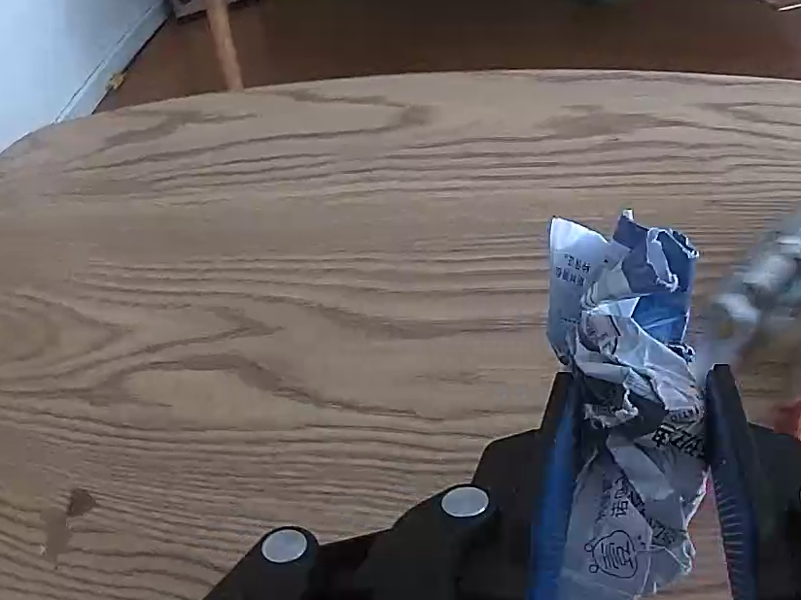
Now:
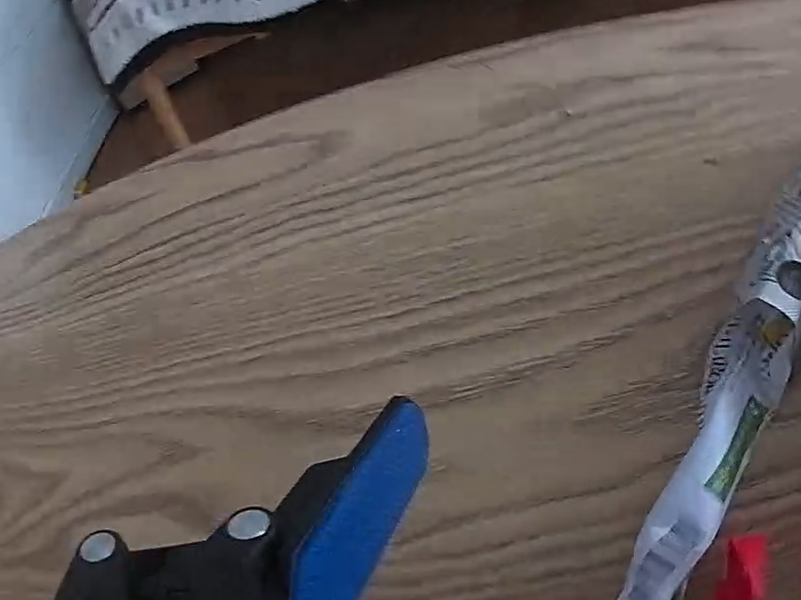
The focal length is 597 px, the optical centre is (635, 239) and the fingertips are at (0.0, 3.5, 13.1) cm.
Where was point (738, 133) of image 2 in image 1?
[741, 185]
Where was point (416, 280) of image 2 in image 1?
[478, 239]
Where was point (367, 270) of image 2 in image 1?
[438, 223]
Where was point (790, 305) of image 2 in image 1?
[742, 315]
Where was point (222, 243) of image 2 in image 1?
[310, 173]
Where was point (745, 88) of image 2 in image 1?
[756, 151]
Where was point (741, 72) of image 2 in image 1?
[756, 137]
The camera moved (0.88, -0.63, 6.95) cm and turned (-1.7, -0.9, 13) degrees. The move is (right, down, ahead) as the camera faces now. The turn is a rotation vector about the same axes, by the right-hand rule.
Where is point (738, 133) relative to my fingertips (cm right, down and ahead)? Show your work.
In image 1: (741, 185)
Lens distortion: too large to triangulate
Estimated depth ≈ 23.2 cm
Right of the camera = (x − centre x) × depth ÷ focal length = (738 − 635) × 23.2 ÷ 597 = 4.0 cm
Down from the camera = (y − centre y) × depth ÷ focal length = (133 − 239) × 23.2 ÷ 597 = -4.1 cm
Offset = (right, down, depth) − fingertips = (4.0, -4.1, 23.2) − (0.0, 3.5, 13.1) = (4.0, -7.6, 10.1) cm
If I closed now, would that point be between the fingertips? no
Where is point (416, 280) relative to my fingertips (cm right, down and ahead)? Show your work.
In image 1: (478, 239)
Lens distortion: too large to triangulate
Estimated depth ≈ 19.3 cm
Right of the camera ≈ -7.4 cm
Down from the camera ≈ 1.4 cm
Offset = (right, down, depth) − fingertips = (-7.4, 1.4, 19.3) − (0.0, 3.5, 13.1) = (-7.4, -2.1, 6.2) cm
If I closed now, would that point be between the fingertips? no
